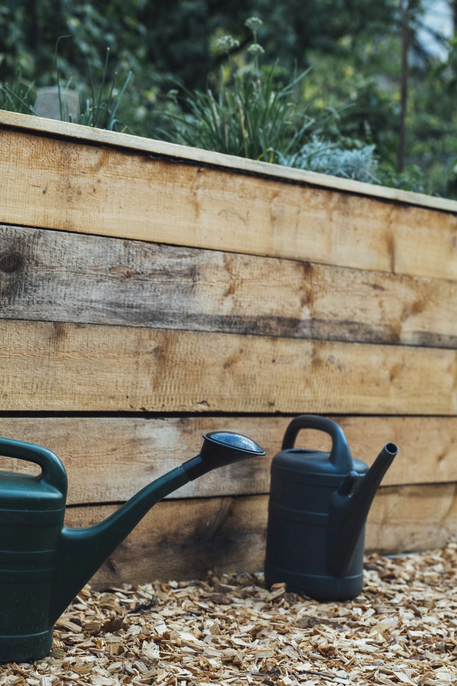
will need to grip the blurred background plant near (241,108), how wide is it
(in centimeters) 34cm.
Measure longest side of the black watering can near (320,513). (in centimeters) 37cm.
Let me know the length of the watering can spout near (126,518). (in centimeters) 47cm.
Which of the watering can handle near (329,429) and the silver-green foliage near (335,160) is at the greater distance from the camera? The silver-green foliage.
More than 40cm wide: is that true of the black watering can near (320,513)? No.
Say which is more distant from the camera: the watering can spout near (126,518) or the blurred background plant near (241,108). The blurred background plant.
